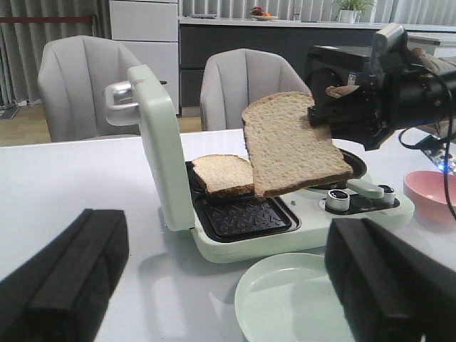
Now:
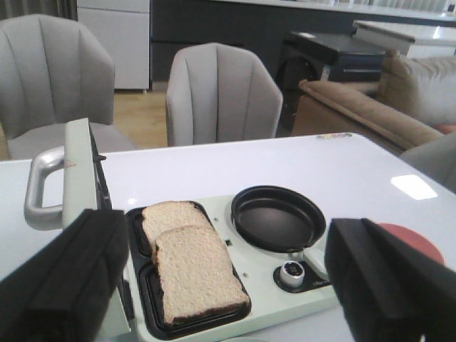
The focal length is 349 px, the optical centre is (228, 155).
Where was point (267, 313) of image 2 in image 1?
[317, 227]
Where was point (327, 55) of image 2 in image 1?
[352, 61]
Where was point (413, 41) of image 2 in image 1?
[438, 43]
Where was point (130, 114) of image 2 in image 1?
hidden
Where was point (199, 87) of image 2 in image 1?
[231, 88]
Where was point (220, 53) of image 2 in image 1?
[249, 57]
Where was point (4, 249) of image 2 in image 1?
[70, 198]
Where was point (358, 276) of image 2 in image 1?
on the gripper
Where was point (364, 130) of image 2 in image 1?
hidden
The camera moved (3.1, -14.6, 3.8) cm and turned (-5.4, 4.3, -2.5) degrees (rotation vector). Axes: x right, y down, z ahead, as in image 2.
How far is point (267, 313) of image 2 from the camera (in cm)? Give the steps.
Match in image 1: (317, 227)
Lens distortion: small
Corrected for the turn = (317, 227) rotated by (5.4, -4.3, 2.5) degrees = (286, 196)
Shift in y = 196 − 313 = -117 px
Pixels from centre = 196 − 155 = 41 px
Depth = (focal length × move down − pixels from centre × move ahead) / shift = (349 × (-14.6) − 41 × 3.8) / (-117) = (-5095.4 − 155.8) / (-117) = -5251.2 / (-117) = 44.9 cm
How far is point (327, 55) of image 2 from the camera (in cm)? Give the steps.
Match in image 1: (352, 61)
Lens distortion: small
Corrected for the turn = (352, 61) rotated by (5.4, -4.3, 2.5) degrees = (331, 33)
Shift in y = 33 − 55 = -22 px
Pixels from centre = 33 − 155 = -122 px
Depth = (focal length × move down − pixels from centre × move ahead) / shift = (349 × (-14.6) − (-122) × 3.8) / (-22) = (-5095.4 − (-463.6)) / (-22) = -4631.8 / (-22) = 210.5 cm
